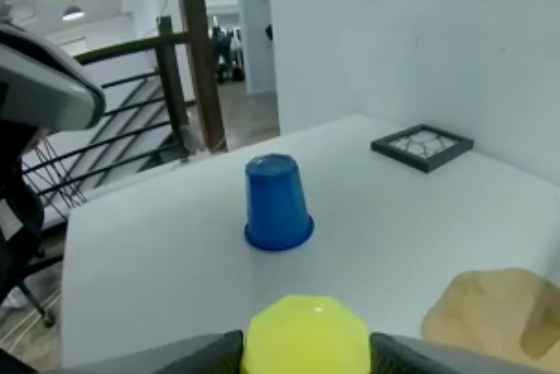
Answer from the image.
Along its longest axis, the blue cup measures 9 centimetres.
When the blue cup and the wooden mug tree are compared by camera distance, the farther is the blue cup.
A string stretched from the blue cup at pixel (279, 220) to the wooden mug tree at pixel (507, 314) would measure 21 centimetres.
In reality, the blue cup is 5 centimetres wide.
